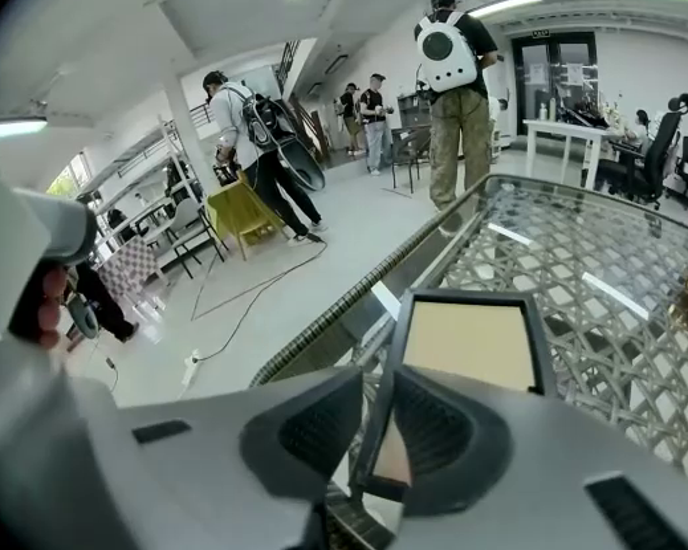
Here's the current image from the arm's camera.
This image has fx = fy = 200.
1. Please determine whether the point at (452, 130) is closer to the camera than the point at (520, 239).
no
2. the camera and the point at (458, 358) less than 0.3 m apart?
yes
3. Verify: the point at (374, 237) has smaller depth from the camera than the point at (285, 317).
no
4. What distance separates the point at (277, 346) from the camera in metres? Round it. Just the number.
1.03
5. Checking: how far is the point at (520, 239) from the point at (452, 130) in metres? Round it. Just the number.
1.40
